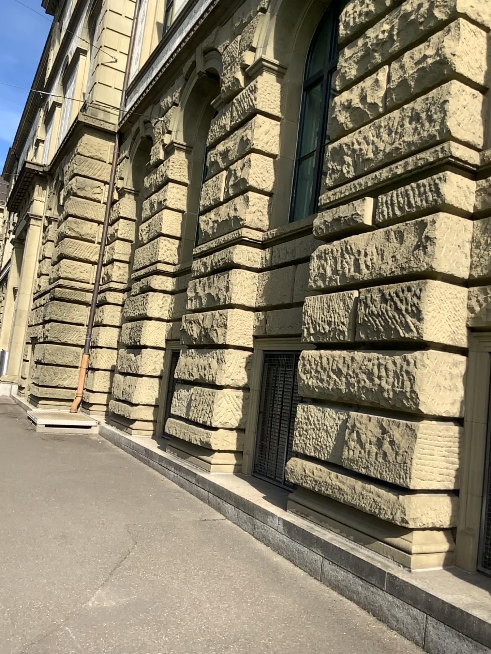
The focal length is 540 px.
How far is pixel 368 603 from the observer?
12.1 ft

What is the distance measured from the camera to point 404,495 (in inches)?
150

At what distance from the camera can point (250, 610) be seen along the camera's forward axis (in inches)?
139

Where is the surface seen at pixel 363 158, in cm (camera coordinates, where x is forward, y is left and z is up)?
(489, -107, 145)

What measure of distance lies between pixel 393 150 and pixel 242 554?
3559 millimetres

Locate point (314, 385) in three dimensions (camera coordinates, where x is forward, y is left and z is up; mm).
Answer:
(4922, -633, -596)

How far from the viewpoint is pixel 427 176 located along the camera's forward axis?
13.9 ft

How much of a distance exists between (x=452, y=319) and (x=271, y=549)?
94.3 inches

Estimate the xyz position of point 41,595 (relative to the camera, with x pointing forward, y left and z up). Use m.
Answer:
(3.33, 1.24, -1.68)

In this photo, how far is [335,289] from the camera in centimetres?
482

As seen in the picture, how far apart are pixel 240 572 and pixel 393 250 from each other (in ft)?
8.98

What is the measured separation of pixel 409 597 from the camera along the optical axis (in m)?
3.45

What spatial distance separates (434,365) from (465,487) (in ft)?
2.90

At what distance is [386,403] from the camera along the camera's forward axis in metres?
4.07

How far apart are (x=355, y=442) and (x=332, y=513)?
0.72 m

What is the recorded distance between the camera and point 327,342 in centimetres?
480

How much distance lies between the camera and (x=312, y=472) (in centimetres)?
479
